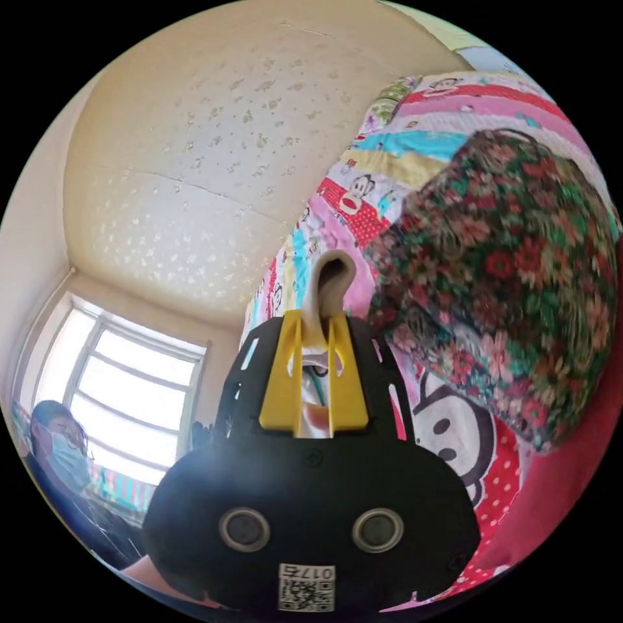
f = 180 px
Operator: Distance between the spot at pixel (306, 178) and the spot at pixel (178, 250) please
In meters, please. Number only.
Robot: 1.16
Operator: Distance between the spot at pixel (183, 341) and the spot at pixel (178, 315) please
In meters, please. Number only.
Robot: 0.33
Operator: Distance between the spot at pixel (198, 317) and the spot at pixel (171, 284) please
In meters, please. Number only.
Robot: 0.50
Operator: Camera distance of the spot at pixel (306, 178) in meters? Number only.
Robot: 0.96
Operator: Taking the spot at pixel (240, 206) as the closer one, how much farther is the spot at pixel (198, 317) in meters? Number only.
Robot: 0.78
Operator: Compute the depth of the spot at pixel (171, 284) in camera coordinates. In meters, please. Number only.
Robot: 1.47
